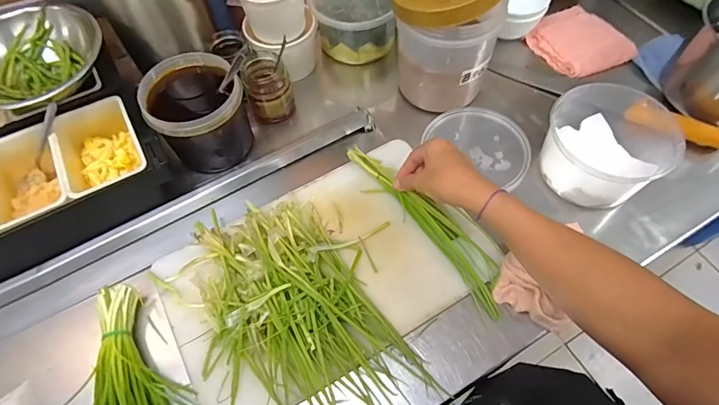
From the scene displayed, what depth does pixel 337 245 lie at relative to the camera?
0.508 m

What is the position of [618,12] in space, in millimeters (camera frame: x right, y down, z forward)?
(476, -349, 763)

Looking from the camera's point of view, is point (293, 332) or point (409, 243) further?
point (409, 243)

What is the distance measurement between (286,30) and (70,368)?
1.773ft

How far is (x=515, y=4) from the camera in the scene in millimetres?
703

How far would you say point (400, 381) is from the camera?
0.439 m

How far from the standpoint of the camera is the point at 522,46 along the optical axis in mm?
692

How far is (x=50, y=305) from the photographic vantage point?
57.0 centimetres

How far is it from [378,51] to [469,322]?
1.458ft

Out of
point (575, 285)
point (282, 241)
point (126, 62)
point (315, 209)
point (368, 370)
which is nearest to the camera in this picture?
point (575, 285)

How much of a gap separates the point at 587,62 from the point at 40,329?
89.0 centimetres

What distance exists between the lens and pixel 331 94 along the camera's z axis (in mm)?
764

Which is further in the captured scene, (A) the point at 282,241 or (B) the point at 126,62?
(B) the point at 126,62

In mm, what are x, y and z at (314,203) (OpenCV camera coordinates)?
(-59, 1, 544)

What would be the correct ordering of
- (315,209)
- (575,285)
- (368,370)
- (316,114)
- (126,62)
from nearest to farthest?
(575,285) < (368,370) < (315,209) < (126,62) < (316,114)

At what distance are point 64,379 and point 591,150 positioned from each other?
75.1cm

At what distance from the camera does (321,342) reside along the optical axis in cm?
43.9

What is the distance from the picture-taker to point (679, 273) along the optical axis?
55.95 inches

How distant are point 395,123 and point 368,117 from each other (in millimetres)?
75

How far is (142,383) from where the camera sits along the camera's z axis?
1.377ft

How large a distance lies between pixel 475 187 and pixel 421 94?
9.29 inches

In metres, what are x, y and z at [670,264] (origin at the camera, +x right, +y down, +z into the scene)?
(1.073, 0.215, 1.434)

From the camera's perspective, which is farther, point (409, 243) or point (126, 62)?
point (126, 62)
